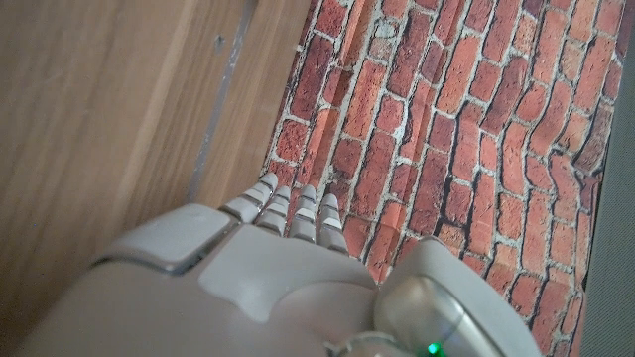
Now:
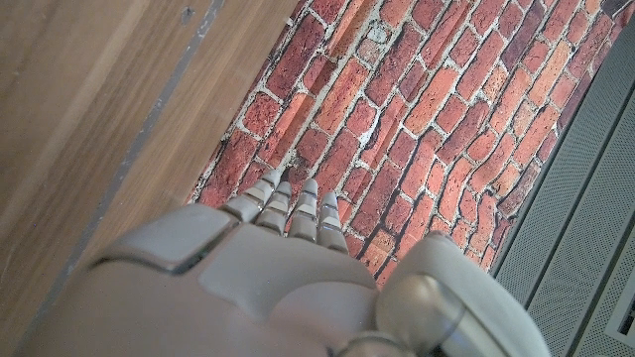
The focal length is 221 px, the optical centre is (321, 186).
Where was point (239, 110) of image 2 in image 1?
[270, 142]
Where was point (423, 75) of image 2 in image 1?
[442, 53]
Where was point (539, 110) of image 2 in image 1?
[588, 45]
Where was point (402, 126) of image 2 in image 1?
[435, 109]
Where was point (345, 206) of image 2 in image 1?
[398, 209]
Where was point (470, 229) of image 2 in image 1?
[549, 198]
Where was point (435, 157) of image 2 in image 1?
[480, 131]
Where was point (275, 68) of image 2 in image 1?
[295, 94]
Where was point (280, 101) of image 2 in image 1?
[306, 123]
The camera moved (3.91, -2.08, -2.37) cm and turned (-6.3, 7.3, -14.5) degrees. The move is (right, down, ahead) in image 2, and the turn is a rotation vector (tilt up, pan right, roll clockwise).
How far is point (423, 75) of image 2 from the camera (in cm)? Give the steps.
Same point in image 1: (442, 53)
Lens distortion: small, but non-square pixels can throw off triangulation
Estimated depth ≈ 56.6 cm
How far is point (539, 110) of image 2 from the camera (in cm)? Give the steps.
Same point in image 1: (588, 45)
Lens distortion: small, but non-square pixels can throw off triangulation
Estimated depth ≈ 64.6 cm
